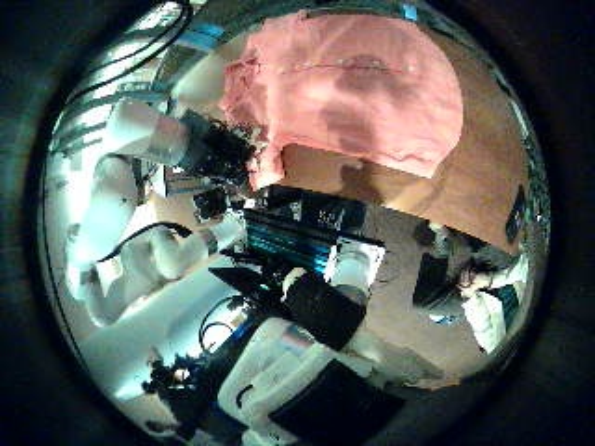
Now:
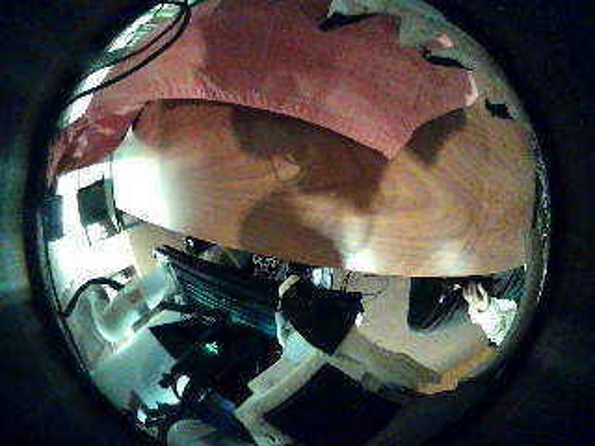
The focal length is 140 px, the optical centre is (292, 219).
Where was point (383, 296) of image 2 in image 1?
[394, 284]
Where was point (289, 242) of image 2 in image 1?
[362, 191]
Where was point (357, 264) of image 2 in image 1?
[388, 203]
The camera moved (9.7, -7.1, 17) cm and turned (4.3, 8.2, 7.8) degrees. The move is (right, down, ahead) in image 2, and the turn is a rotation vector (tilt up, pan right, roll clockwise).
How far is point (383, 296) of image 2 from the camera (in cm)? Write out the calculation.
Same point in image 1: (394, 284)
Lens distortion: too large to triangulate
Estimated depth ≈ 86.0 cm
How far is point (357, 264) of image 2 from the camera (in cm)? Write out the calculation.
Same point in image 1: (388, 203)
Lens distortion: too large to triangulate
Estimated depth ≈ 10.1 cm
